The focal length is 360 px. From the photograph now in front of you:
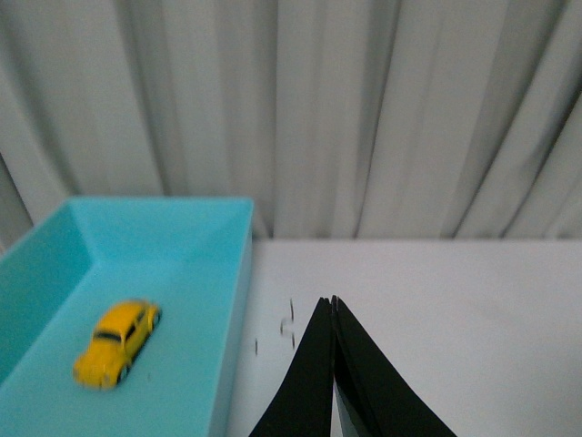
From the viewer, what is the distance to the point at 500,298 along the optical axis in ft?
1.532

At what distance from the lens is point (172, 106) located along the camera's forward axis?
446mm

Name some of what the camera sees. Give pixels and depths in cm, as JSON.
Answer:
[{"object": "yellow beetle toy", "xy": [116, 342], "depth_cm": 35.1}]

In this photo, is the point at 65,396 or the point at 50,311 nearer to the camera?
the point at 65,396

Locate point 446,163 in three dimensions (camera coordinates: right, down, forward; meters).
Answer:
(0.205, -0.079, 0.477)

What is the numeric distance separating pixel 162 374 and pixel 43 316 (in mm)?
163

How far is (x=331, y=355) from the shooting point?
2.97 inches

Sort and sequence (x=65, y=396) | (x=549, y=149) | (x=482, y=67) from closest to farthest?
1. (x=65, y=396)
2. (x=482, y=67)
3. (x=549, y=149)

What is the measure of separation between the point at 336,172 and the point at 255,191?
0.384 ft

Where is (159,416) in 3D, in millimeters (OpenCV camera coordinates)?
(-119, 175, 327)

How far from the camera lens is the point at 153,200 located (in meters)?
0.454

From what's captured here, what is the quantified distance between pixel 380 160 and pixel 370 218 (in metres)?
0.097

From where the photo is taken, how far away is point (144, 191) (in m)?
0.498

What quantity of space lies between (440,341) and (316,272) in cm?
17.5

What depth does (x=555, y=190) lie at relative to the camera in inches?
19.84

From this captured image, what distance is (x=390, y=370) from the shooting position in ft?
0.236

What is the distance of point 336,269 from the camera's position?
0.504 meters

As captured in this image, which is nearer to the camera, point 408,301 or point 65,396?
point 65,396
